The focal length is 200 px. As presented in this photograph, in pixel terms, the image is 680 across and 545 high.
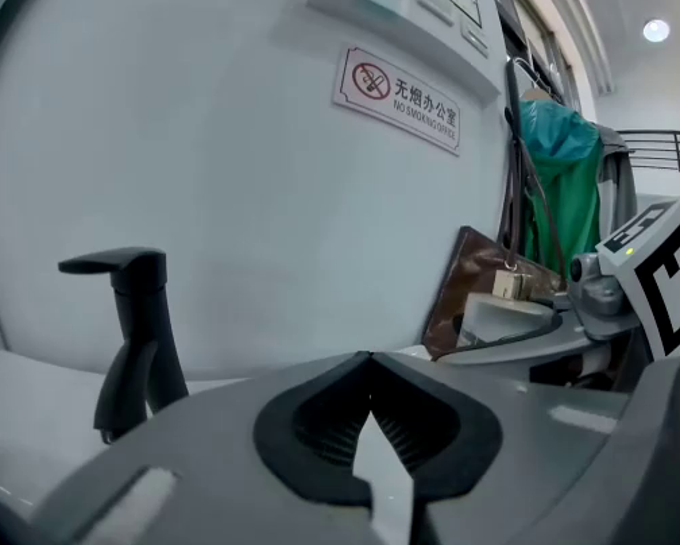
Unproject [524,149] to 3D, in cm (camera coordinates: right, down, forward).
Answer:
(38.3, -25.7, 28.1)

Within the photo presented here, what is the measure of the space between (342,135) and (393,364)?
0.857ft

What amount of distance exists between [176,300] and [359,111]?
32.8 cm

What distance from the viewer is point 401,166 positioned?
269 millimetres

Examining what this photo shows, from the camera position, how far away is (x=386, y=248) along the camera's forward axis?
29.0 centimetres

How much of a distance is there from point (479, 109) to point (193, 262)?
1.819ft

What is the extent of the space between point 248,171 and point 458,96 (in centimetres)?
40.5

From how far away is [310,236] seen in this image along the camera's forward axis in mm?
247

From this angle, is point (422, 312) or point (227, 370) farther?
point (422, 312)

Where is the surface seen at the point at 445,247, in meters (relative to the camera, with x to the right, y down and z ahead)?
(0.189, -0.043, 0.333)

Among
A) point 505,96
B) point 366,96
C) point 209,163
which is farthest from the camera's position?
point 505,96

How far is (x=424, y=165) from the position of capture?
0.924 feet

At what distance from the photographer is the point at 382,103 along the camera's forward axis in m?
0.234

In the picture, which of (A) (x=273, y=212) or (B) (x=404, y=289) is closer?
(A) (x=273, y=212)

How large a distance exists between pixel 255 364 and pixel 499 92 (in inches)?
26.14

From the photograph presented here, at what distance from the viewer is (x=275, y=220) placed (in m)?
0.228

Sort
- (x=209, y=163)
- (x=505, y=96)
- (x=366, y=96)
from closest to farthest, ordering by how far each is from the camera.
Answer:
(x=209, y=163) < (x=366, y=96) < (x=505, y=96)

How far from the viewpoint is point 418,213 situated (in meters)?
0.297

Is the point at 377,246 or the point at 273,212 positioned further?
the point at 377,246

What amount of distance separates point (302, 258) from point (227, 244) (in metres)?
0.088

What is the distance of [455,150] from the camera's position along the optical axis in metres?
0.296

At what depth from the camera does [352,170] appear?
0.807 ft

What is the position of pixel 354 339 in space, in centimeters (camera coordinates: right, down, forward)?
(2.0, 10.1, 30.2)
